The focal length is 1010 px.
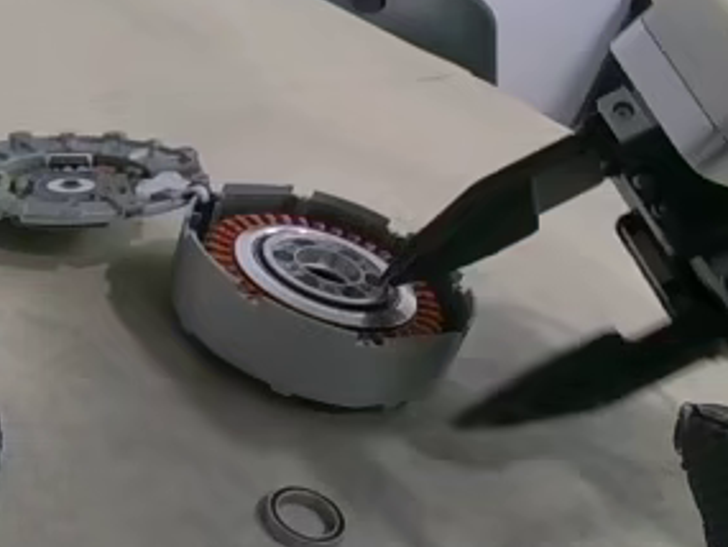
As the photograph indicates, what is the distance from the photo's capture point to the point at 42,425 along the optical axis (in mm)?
230

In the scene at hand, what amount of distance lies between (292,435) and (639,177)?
0.362 ft

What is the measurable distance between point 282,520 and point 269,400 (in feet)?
0.17

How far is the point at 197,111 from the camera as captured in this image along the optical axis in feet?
1.48

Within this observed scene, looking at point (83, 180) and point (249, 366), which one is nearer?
point (249, 366)

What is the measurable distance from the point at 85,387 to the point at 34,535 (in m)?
0.06

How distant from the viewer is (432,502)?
0.846ft

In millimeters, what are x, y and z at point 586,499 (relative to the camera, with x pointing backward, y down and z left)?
(-284, 63, -61)

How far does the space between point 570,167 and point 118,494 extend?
15.2cm

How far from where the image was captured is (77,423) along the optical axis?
23.6 cm

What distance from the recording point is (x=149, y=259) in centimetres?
31.6

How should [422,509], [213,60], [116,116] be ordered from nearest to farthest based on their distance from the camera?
[422,509] → [116,116] → [213,60]

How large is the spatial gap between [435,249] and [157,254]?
0.290ft

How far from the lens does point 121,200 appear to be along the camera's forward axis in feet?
1.00

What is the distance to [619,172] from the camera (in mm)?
274

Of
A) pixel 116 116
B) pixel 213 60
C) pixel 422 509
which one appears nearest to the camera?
pixel 422 509

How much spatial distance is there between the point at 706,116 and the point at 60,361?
0.533 ft

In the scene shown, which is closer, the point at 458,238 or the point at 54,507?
the point at 54,507

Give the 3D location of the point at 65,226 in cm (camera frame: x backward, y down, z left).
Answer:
(-30.5, -1.5, 9.2)

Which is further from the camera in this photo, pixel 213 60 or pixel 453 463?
pixel 213 60

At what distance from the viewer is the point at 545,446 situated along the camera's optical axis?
0.989 ft

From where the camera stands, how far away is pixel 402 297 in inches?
11.92

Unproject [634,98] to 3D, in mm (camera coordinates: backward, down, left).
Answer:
(-250, -41, -63)
